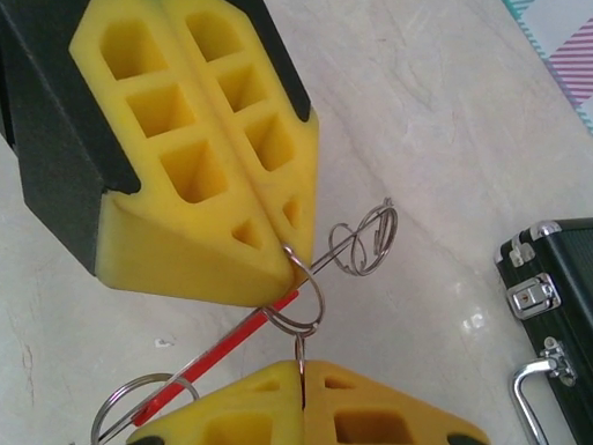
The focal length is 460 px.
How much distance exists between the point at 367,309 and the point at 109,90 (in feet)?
0.942

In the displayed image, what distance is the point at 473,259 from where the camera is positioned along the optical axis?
1.293ft

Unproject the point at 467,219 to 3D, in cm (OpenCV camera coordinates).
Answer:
(15.7, -0.3, 41.5)

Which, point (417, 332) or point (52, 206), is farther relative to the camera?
point (417, 332)

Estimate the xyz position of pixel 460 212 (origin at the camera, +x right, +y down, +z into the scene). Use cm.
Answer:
(15.1, -1.0, 41.7)

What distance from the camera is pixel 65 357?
10.01 inches

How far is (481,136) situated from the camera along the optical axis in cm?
48.2

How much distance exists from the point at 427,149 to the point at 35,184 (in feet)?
1.301

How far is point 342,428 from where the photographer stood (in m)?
0.071

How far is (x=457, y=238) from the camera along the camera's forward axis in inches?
15.72

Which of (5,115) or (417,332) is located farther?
(417,332)

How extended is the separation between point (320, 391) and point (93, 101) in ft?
0.199

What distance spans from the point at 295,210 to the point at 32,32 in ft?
0.178

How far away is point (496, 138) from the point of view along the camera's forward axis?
49.1 cm

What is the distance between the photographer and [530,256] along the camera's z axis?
0.356 meters

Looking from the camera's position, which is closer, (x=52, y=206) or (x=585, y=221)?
(x=52, y=206)

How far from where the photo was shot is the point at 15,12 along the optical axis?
69mm

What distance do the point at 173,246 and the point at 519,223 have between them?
1.402 feet

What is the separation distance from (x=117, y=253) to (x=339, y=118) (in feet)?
1.190

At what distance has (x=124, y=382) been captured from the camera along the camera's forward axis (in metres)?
0.259

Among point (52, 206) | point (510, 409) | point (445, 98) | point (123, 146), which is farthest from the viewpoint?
point (445, 98)

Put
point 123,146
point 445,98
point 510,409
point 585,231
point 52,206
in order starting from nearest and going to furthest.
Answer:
point 123,146 < point 52,206 < point 510,409 < point 585,231 < point 445,98

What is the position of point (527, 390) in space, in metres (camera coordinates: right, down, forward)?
(0.176, 0.128, 0.345)
